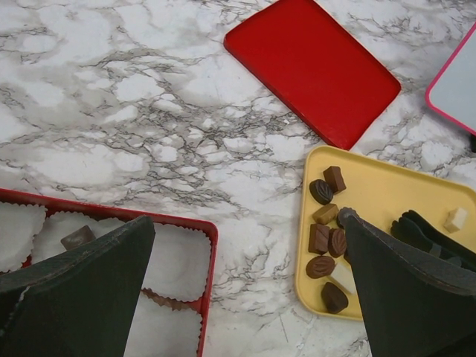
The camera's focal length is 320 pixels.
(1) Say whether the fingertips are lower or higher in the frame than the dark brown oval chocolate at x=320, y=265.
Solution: The fingertips are higher in the frame.
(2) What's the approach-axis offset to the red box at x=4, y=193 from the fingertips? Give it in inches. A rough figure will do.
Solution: Estimated 4 in.
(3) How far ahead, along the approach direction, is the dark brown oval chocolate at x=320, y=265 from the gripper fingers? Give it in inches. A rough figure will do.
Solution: Something like 3 in.
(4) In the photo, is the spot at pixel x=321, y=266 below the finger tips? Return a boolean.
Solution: True.
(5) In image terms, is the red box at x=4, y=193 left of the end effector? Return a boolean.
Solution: True
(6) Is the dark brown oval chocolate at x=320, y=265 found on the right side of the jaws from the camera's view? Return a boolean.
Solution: True
